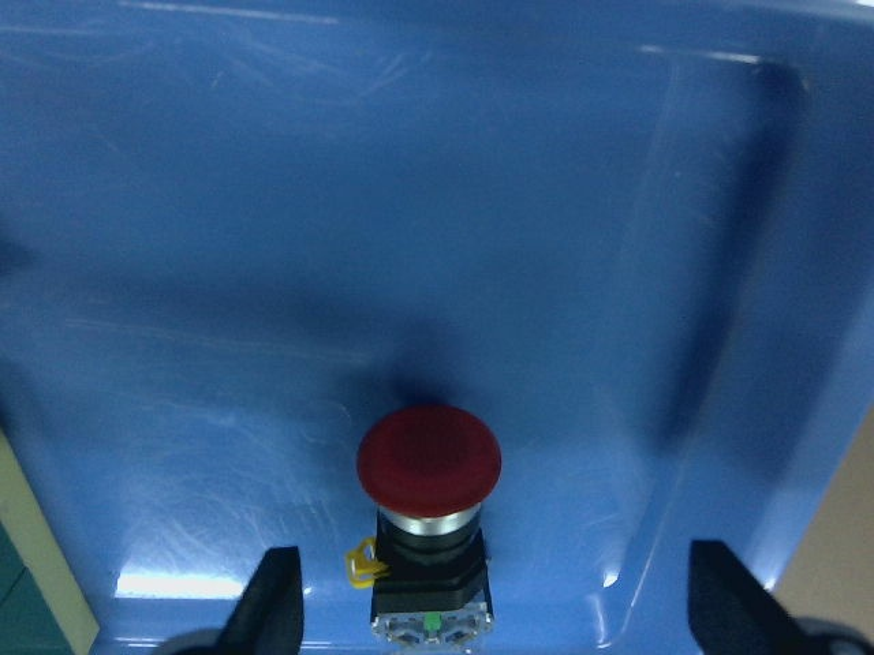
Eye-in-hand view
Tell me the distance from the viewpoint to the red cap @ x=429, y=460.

16.8 cm

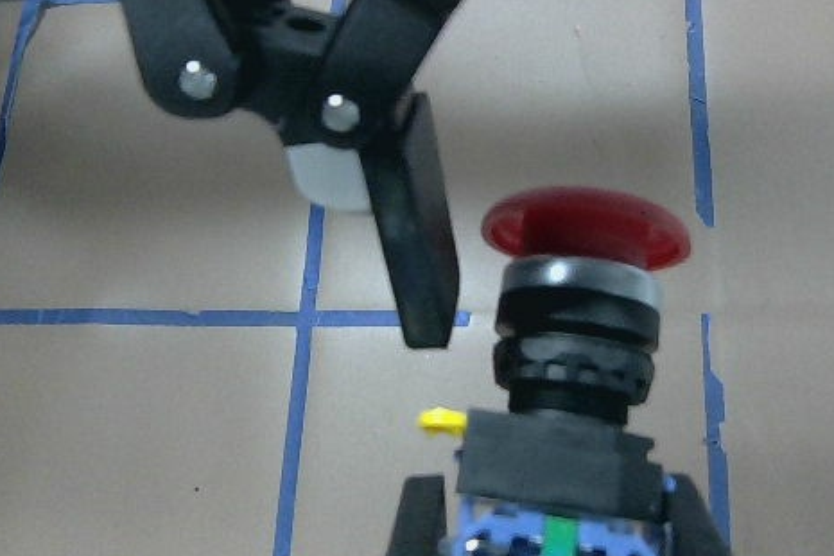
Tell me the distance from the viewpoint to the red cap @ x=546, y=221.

14.2 cm

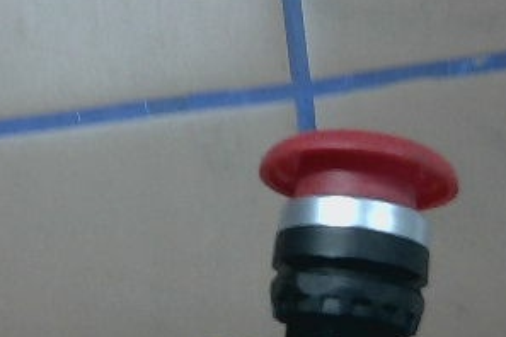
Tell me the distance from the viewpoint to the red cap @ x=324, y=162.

14.7 cm

